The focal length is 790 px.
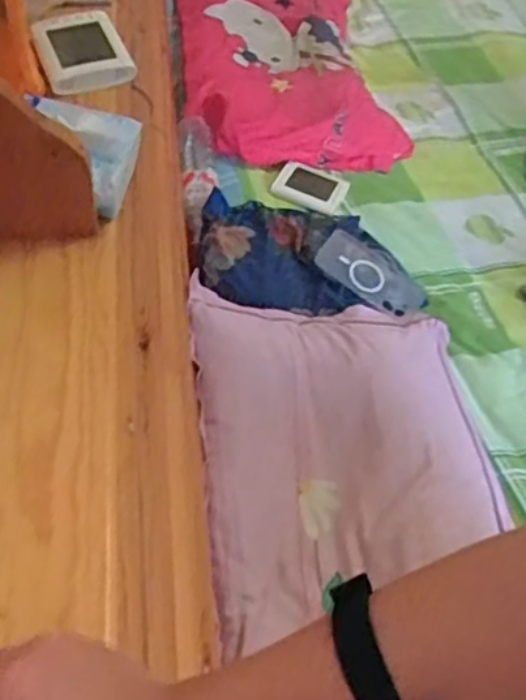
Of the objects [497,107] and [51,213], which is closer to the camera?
[51,213]

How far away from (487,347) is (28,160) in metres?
0.780

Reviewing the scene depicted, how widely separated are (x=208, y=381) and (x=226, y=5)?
0.852m

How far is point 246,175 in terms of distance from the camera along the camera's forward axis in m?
1.293

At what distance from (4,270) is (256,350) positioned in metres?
0.393

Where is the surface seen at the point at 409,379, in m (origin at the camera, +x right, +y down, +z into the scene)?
(0.193, 0.038, 1.064)

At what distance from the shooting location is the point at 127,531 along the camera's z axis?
23.23 inches

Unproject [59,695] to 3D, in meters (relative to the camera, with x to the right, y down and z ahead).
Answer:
(-0.100, 0.169, 0.398)

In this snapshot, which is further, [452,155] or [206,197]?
[452,155]

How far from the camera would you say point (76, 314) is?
648 millimetres

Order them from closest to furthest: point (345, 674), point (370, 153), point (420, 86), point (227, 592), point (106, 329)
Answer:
1. point (345, 674)
2. point (106, 329)
3. point (227, 592)
4. point (370, 153)
5. point (420, 86)

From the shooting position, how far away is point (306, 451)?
960 millimetres

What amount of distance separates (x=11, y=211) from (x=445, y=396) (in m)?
0.654

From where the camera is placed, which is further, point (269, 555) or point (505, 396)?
point (505, 396)

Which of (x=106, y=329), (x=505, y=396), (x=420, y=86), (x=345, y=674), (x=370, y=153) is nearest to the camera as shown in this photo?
(x=345, y=674)

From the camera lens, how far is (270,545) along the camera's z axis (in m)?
0.909

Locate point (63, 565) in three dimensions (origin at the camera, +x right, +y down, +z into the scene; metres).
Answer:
(-0.134, 0.143, 0.533)

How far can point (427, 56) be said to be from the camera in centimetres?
161.4

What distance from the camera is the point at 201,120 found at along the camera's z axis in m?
1.284

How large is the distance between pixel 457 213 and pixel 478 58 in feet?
1.618

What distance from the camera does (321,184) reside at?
4.378 ft

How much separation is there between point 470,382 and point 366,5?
3.126ft

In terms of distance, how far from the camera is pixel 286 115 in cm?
134.2
